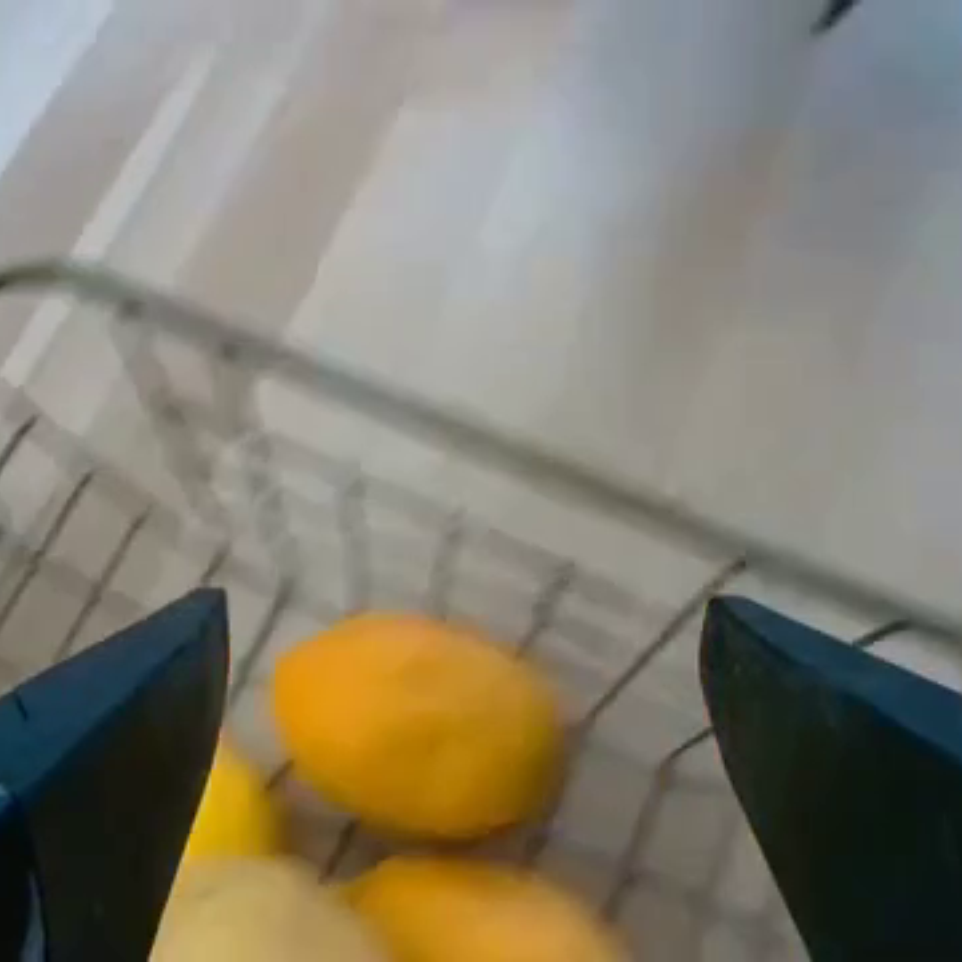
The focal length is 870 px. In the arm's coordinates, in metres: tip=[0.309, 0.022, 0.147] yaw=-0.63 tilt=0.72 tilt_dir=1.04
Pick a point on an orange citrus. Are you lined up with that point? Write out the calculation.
Orange citrus: at (415, 722)
Spot straight below the gripper: (452, 729)
Error right in the image: about -0.010 m
Error up in the image: about 0.002 m
Image right, in the arm's axes = (cos(yaw), sin(yaw)) = (cos(-0.63), sin(-0.63)) = (0.808, -0.589)
Image up, in the arm's axes = (-sin(yaw), cos(yaw)) = (0.589, 0.808)
Move = error right * image right + error up * image up = -0.010 * (0.808, -0.589) + 0.002 * (0.589, 0.808) = (-0.007, 0.008) m
Goal = tip + move = (0.309, 0.022) + (-0.007, 0.008) = (0.302, 0.030) m
Length of the move = sqrt((-0.007)^2 + 0.008^2) = 0.011 m
Lined up (within 0.02 m)? 0.011 < 0.02, so yes
